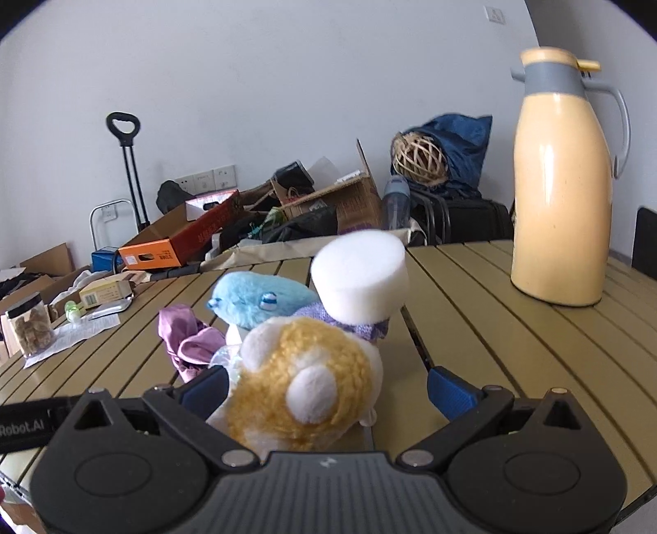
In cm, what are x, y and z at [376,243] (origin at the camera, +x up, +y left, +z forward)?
(3.3, -2.9, 18.7)

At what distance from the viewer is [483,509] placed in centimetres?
3.8

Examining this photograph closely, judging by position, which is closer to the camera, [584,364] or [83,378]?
[584,364]

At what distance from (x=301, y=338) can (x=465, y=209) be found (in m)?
0.746

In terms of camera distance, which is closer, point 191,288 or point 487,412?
point 487,412

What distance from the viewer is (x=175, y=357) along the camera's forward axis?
261mm

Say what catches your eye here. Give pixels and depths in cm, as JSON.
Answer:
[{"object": "orange-and-white plush", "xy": [304, 390], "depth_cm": 11.2}]

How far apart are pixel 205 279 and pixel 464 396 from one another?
556mm

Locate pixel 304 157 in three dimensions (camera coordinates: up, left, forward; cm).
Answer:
(50.8, 9.4, 103.6)

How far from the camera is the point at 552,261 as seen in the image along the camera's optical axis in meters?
0.283

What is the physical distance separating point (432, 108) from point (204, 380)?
1200mm

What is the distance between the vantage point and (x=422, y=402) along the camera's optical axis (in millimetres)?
208

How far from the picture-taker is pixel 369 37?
2.760 ft

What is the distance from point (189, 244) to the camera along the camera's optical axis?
2.220 ft

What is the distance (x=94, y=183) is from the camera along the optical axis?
3.340 ft

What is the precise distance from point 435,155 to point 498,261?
61.4 cm

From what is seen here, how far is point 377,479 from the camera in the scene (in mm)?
50

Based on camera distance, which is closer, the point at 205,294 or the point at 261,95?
the point at 205,294
